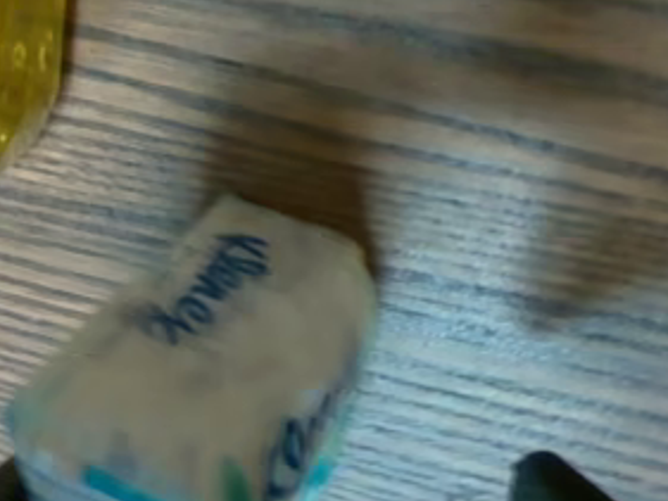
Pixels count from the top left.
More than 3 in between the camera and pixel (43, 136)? yep
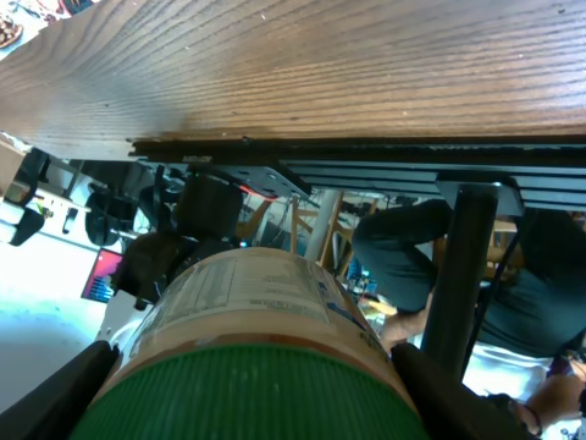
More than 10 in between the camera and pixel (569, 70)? nope
